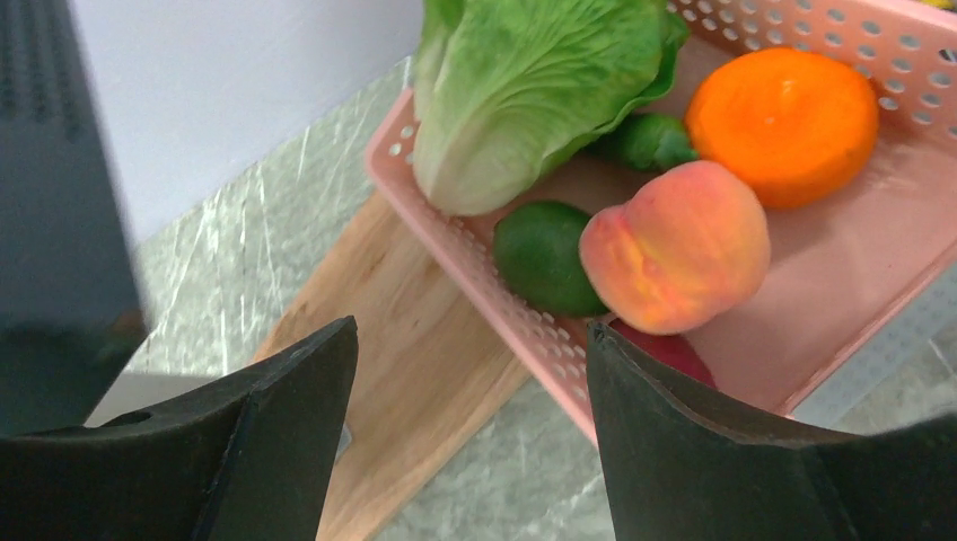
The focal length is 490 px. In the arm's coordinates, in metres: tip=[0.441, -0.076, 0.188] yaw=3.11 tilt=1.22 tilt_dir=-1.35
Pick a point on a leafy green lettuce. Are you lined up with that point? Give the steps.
Leafy green lettuce: at (536, 70)
Going straight down, the gripper lands at: (468, 329)
Error right in the image ≈ -0.011 m (as if seen from straight overhead; perspective puts the point's pixel right of the landing spot)
Error up in the image ≈ 0.143 m
Image right, in the arm's axes = (cos(yaw), sin(yaw)) = (cos(3.11), sin(3.11)) = (-1.000, 0.032)
Image up, in the arm's axes = (-sin(yaw), cos(yaw)) = (-0.032, -1.000)
Move = error right × image right + error up × image up = -0.011 × (-1.000, 0.032) + 0.143 × (-0.032, -1.000) = (0.006, -0.143) m
Target = tip + move = (0.441, -0.076) + (0.006, -0.143) = (0.447, -0.219) m
Distance to move = √(0.006² + (-0.143)²) = 0.143 m
Lined up (within 0.02 m)? 0.143 ≥ 0.02, so no
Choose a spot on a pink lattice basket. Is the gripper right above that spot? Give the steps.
Pink lattice basket: at (866, 245)
Going straight down, the gripper lands at: (468, 329)
Error right in the image ≈ 0.114 m
Error up in the image ≈ 0.054 m
Image right, in the arm's axes = (cos(yaw), sin(yaw)) = (cos(3.11), sin(3.11)) = (-1.000, 0.032)
Image up, in the arm's axes = (-sin(yaw), cos(yaw)) = (-0.032, -1.000)
Move = error right × image right + error up × image up = 0.114 × (-1.000, 0.032) + 0.054 × (-0.032, -1.000) = (-0.116, -0.050) m
Target = tip + move = (0.441, -0.076) + (-0.116, -0.050) = (0.325, -0.126) m
Distance to move = √((-0.116)² + (-0.050)²) = 0.126 m
Lined up (within 0.02 m)? 0.126 ≥ 0.02, so no
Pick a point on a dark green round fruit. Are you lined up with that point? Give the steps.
Dark green round fruit: at (540, 231)
Going straight down, the gripper lands at: (468, 329)
Error right in the image ≈ -0.034 m (as if seen from straight overhead; perspective puts the point's pixel right of the landing spot)
Error up in the image ≈ 0.073 m
Image right, in the arm's axes = (cos(yaw), sin(yaw)) = (cos(3.11), sin(3.11)) = (-1.000, 0.032)
Image up, in the arm's axes = (-sin(yaw), cos(yaw)) = (-0.032, -1.000)
Move = error right × image right + error up × image up = -0.034 × (-1.000, 0.032) + 0.073 × (-0.032, -1.000) = (0.032, -0.074) m
Target = tip + move = (0.441, -0.076) + (0.032, -0.074) = (0.473, -0.150) m
Distance to move = √(0.032² + (-0.074)²) = 0.081 m
Lined up (within 0.02 m)? 0.081 ≥ 0.02, so no
